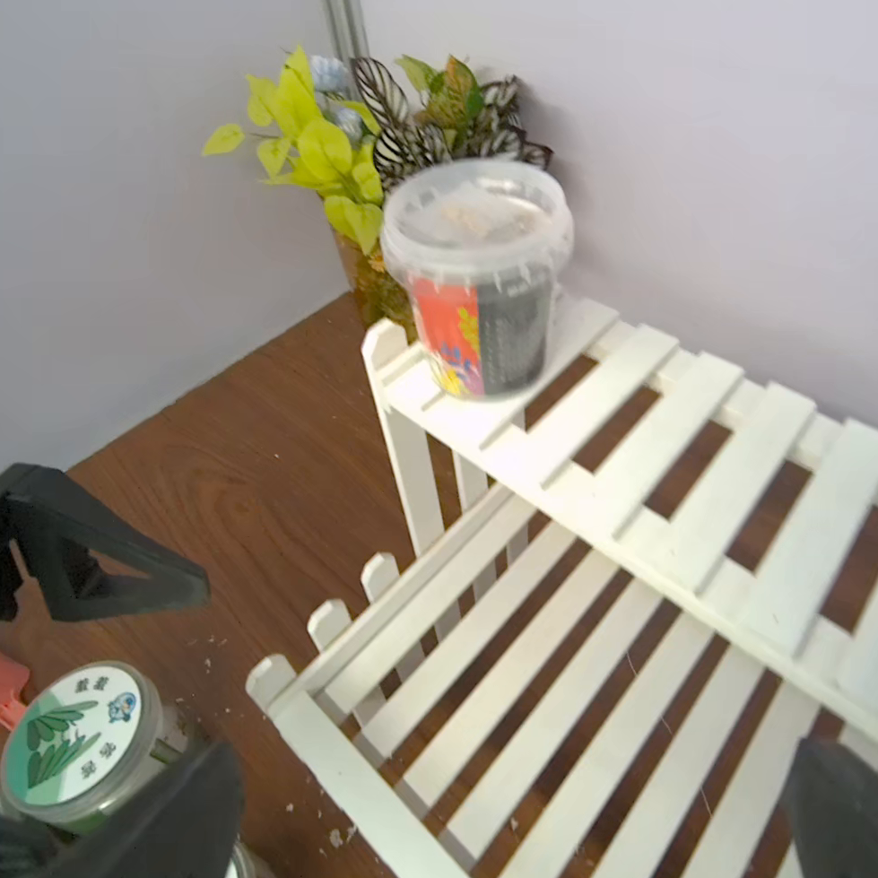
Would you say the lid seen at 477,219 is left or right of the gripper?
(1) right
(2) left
(2)
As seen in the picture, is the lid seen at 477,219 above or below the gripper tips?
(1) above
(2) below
(1)
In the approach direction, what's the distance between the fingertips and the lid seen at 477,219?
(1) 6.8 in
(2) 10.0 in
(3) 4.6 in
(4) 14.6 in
(1)
